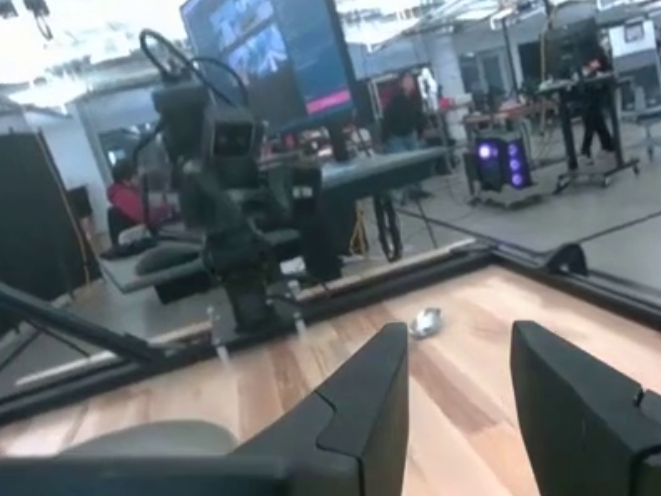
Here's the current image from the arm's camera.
The camera sees the spot at pixel 55,420 at a depth of 0.70 meters.
The z-distance from the camera to the spot at pixel 590,184 is 4.70 meters.
Comparing the spot at pixel 620,471 with the spot at pixel 20,62, the nearer to the camera is the spot at pixel 620,471.
The distance between the lens and the spot at pixel 658,75 is 4.73 meters.
